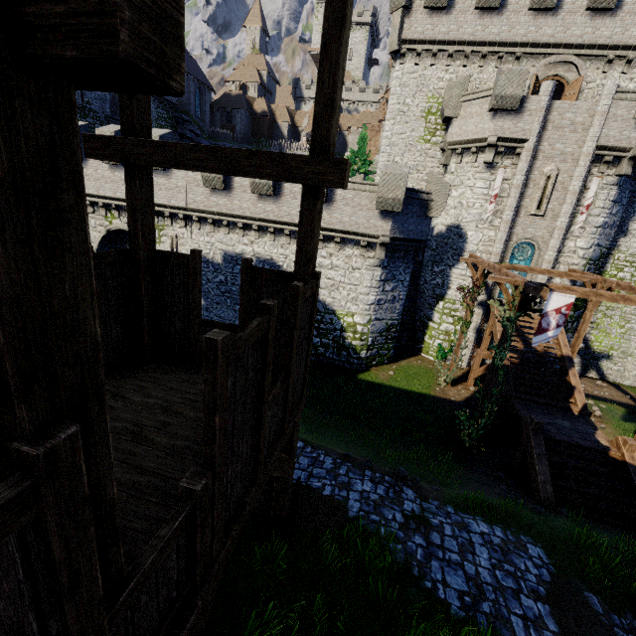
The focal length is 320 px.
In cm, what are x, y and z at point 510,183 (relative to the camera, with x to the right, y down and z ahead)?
(1145, -802, 1894)

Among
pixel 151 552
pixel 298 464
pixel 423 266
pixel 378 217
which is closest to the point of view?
pixel 151 552

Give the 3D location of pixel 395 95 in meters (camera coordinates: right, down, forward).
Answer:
(5.32, -15.35, 21.98)

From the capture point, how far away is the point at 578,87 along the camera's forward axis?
1911 cm

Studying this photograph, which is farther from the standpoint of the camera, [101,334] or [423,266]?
[423,266]

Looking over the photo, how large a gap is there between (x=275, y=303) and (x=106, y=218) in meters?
24.0

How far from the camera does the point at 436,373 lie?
2133 centimetres

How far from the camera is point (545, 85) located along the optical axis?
16.9 meters

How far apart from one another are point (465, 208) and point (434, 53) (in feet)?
33.6

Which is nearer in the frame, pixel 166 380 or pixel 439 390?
pixel 166 380

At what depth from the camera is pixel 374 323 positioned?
19625 millimetres

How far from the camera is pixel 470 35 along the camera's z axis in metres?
19.8

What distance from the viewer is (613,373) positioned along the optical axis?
2241 cm

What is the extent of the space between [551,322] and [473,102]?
1495 cm

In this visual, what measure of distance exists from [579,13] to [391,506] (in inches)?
1099

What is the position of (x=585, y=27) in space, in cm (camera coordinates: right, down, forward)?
(1551, -1684, 1842)

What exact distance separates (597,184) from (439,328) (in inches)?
464

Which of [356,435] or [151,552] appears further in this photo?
[356,435]

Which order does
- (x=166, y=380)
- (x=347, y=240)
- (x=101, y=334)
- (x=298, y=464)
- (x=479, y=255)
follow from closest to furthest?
(x=101, y=334) → (x=166, y=380) → (x=298, y=464) → (x=347, y=240) → (x=479, y=255)

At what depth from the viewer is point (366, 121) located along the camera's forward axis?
5381 centimetres

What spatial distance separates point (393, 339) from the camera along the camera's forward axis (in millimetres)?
21062

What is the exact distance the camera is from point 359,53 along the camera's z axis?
70.8 m

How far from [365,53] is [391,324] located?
255ft
